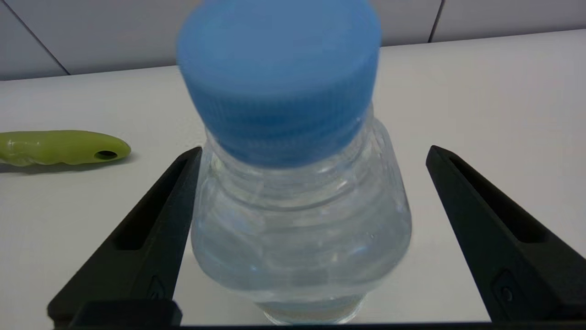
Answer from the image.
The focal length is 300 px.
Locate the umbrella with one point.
I can't see the umbrella here.
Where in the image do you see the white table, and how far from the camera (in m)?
(x=481, y=115), 0.26m
